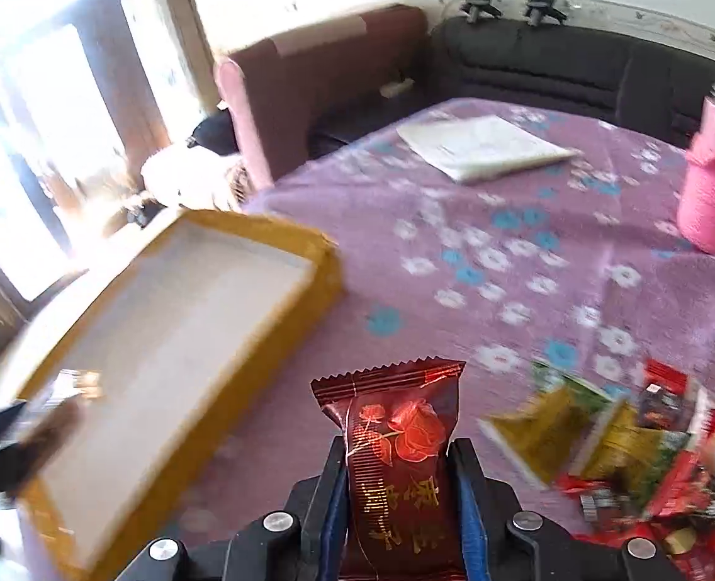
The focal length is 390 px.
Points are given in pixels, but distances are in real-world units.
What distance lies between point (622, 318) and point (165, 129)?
10.992 feet

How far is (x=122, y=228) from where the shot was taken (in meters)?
2.715

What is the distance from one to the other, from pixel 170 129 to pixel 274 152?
2.067 m

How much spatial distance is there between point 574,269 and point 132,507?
13.75 inches

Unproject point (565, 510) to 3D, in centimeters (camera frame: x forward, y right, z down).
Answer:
(15.3, 10.5, 11.0)

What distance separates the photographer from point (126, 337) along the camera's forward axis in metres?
0.323

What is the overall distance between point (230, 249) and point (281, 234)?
77 millimetres

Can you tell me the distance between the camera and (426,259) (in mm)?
317

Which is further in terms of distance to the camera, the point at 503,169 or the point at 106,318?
the point at 503,169

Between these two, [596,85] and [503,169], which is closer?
[503,169]

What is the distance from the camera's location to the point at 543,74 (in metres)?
1.117

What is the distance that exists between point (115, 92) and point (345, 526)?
129.44 inches

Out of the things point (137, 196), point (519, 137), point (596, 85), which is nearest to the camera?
point (519, 137)

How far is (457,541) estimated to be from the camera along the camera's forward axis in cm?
8.1

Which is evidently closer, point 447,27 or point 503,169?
point 503,169

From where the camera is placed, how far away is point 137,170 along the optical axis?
269.1 centimetres

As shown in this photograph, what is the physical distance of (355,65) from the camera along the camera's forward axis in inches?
54.05

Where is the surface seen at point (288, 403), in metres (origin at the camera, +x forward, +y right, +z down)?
(0.245, -0.046, 0.073)

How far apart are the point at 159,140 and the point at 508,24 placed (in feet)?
8.761

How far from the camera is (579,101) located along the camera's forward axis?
106.7 cm

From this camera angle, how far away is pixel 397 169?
1.466 feet

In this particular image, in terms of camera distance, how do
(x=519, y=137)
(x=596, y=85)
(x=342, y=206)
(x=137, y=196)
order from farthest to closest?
(x=137, y=196)
(x=596, y=85)
(x=519, y=137)
(x=342, y=206)

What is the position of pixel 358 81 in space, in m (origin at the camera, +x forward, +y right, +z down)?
(1.419, -0.017, -0.856)
